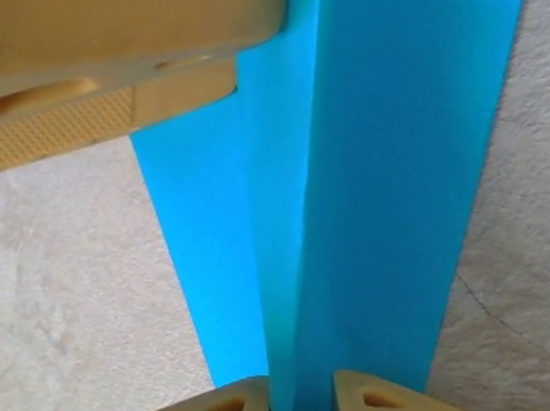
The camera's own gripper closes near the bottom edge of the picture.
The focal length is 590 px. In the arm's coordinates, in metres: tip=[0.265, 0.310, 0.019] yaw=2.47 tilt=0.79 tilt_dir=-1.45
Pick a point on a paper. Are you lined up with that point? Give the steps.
Paper: pixel (410, 133)
Where the gripper would land, going straight down: (306, 400)
Offset right in the image ≈ 0.022 m
Offset up in the image ≈ 0.040 m
Image right, in the arm's axes = (cos(yaw), sin(yaw)) = (cos(2.47), sin(2.47)) = (-0.783, 0.622)
Image up, in the arm's axes = (-sin(yaw), cos(yaw)) = (-0.622, -0.783)
Move = offset right × image right + offset up × image up = 0.022 × (-0.783, 0.622) + 0.040 × (-0.622, -0.783) = (-0.042, -0.018) m
New position = tip + move = (0.265, 0.310) + (-0.042, -0.018) = (0.223, 0.292) m
Distance to move = √((-0.042)² + (-0.018)²) = 0.046 m
Lined up (within 0.02 m)? 0.046 ≥ 0.02, so no
